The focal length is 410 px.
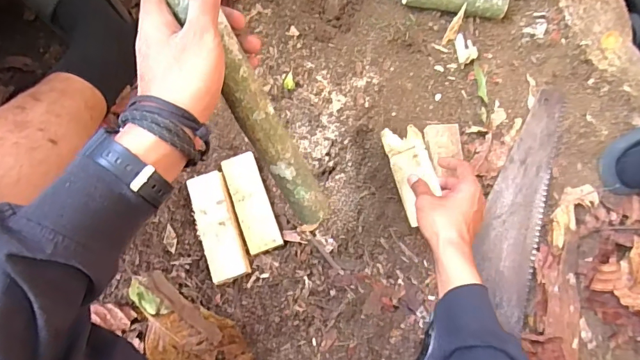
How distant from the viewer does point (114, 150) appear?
0.269m

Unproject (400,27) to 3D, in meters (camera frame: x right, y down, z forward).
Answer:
(0.135, -0.253, 0.687)

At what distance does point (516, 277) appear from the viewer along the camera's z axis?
0.617 metres

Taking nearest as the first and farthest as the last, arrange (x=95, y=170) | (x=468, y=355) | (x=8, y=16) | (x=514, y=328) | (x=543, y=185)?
(x=95, y=170) → (x=468, y=355) → (x=514, y=328) → (x=543, y=185) → (x=8, y=16)

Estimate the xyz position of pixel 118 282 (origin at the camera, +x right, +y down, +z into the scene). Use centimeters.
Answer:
(-29.3, 14.9, 60.1)

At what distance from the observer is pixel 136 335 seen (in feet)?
1.914

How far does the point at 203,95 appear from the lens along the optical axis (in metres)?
0.291

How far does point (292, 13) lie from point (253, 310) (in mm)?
475

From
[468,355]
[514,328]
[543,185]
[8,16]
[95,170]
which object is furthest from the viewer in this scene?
[8,16]

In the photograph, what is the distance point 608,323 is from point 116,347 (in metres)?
0.688

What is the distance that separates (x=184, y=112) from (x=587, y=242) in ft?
2.204

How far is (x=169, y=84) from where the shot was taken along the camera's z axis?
0.285 metres

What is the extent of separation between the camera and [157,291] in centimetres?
59.1

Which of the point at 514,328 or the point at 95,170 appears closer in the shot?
the point at 95,170

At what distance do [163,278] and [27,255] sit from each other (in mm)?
382

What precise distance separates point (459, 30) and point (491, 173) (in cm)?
24.7

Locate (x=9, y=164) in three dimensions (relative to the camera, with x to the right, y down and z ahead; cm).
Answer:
(-29.0, -1.4, 38.7)

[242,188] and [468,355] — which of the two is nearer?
[468,355]

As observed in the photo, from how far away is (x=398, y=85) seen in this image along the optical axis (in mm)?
687

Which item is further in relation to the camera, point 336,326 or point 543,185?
point 543,185

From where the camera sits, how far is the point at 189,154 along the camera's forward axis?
0.974 feet

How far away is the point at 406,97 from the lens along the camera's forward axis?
685 mm

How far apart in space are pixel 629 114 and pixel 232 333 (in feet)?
2.545
